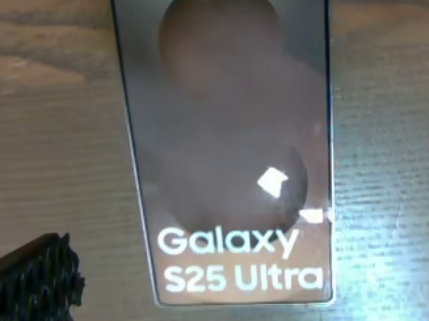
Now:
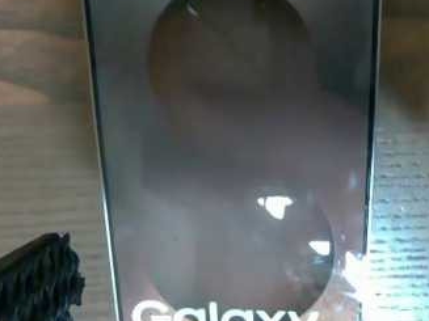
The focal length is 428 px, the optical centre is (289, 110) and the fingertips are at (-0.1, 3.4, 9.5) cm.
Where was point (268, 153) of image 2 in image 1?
[253, 111]
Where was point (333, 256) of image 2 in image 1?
[307, 185]
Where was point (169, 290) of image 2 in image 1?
[185, 218]
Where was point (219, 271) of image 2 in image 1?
[221, 202]
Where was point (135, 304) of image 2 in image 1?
[160, 231]
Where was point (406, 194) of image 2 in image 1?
[361, 138]
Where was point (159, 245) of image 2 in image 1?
[176, 185]
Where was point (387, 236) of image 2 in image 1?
[349, 171]
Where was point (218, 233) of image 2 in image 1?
[218, 174]
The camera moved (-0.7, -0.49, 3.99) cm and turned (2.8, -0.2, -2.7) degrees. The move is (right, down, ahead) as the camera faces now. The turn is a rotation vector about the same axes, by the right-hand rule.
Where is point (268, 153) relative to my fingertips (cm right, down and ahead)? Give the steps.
Match in image 1: (253, 111)
Lens distortion: small
With the camera's turn undone = (253, 111) rotated by (-2.8, 0.2, 2.7) degrees = (254, 130)
Shift in y = 130 - 153 = -23 px
Pixels from centre = 130 - 110 = 20 px
Depth = (focal length * move down - pixels from centre * move ahead) / shift = (428 * (-0.49) - 20 * 3.99) / (-23) = (-209.72 - 79.8) / (-23) = -289.52 / (-23) = 12.6 cm
Right of the camera = (x - centre x) * depth / focal length = (268 - 289) * 12.6 / 428 = -0.6 cm
Down from the camera = (y - centre y) * depth / focal length = (153 - 110) * 12.6 / 428 = 1.3 cm
From the fingertips = (right, down, depth) - fingertips = (-0.6, 1.3, 12.6) - (-0.1, 3.4, 9.5) = (-0.5, -2.1, 3.1) cm
Between the fingers? no
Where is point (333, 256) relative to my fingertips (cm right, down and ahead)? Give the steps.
Match in image 1: (307, 185)
Lens distortion: small
With the camera's turn undone = (307, 185) rotated by (-2.8, 0.2, 2.7) degrees = (305, 208)
Shift in y = 208 - 256 = -48 px
Pixels from centre = 208 - 110 = 98 px
Depth = (focal length * move down - pixels from centre * move ahead) / shift = (428 * (-0.49) - 98 * 3.99) / (-48) = (-209.72 - 391.02) / (-48) = -600.74 / (-48) = 12.5 cm
Right of the camera = (x - centre x) * depth / focal length = (333 - 289) * 12.5 / 428 = 1.3 cm
Down from the camera = (y - centre y) * depth / focal length = (256 - 110) * 12.5 / 428 = 4.3 cm
From the fingertips = (right, down, depth) - fingertips = (1.3, 4.3, 12.5) - (-0.1, 3.4, 9.5) = (1.4, 0.9, 3.0) cm
Between the fingers? no
